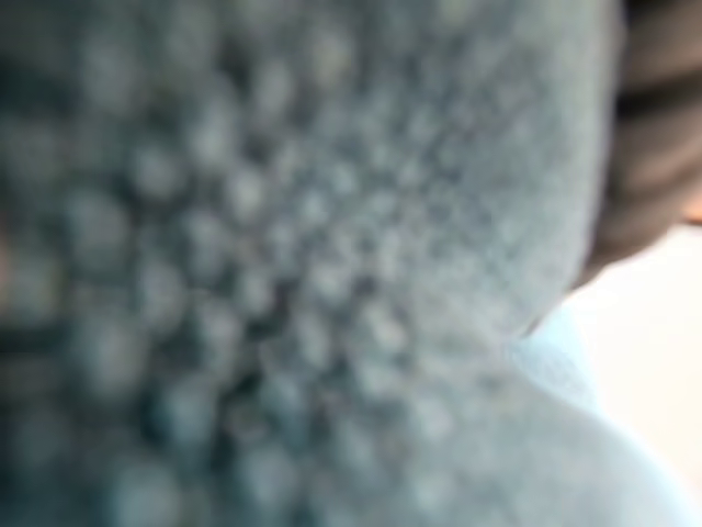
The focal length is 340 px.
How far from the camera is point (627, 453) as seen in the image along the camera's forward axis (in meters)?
0.043

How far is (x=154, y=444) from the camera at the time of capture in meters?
0.027

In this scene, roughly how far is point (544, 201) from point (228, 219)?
0.138ft

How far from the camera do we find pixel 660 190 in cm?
5.8

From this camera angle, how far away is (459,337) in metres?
0.040

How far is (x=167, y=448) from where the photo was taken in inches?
1.07

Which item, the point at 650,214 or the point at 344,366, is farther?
the point at 650,214

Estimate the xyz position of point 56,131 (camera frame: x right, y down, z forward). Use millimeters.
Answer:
(-22, -11, 25)

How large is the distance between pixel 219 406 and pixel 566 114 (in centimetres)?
5.4

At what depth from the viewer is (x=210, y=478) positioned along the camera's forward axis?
27 mm

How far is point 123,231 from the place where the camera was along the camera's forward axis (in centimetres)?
2.8

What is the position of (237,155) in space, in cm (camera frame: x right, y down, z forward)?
(-1.1, -1.2, 3.1)

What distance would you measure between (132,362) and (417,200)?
1.27 inches

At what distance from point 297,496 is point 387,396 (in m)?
0.012

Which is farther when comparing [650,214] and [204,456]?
[650,214]

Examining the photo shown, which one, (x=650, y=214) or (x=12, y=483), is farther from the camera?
(x=650, y=214)

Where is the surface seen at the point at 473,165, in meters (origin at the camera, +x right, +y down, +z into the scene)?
(0.014, -0.015, 0.042)

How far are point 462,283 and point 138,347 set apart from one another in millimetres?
35

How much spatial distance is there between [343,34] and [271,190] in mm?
16

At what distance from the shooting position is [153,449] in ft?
0.088

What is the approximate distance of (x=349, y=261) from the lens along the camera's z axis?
0.119 ft
